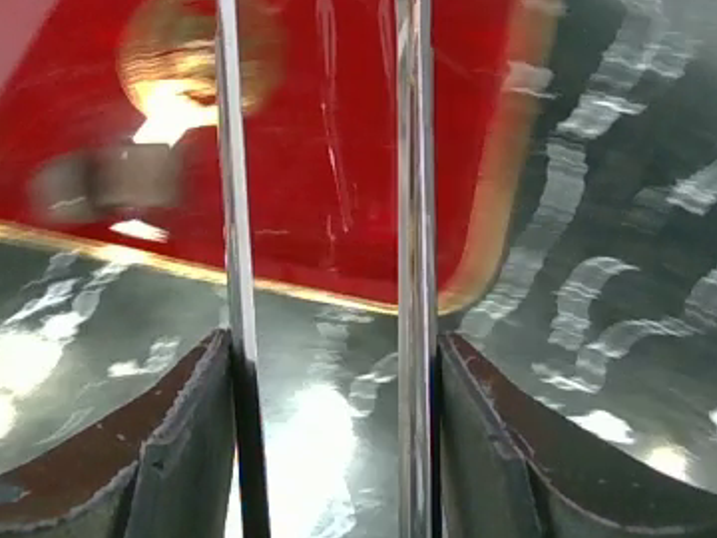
how much farther is pixel column 253, row 30 compared to pixel column 465, row 373
(in mm) Approximately 177 mm.
What is the true 3D distance from pixel column 333, row 367 to pixel column 465, row 373, in mm? Approximately 192 mm.
How far away from the viewer does pixel column 594, row 140 sit, in mm? Approximately 296 mm.
What distance separates pixel column 333, row 367 from the camera, in mm? Approximately 307 mm.
Please tell me whether pixel column 146, row 248 or pixel column 174, row 399 is farther from the camera. Pixel column 146, row 248.
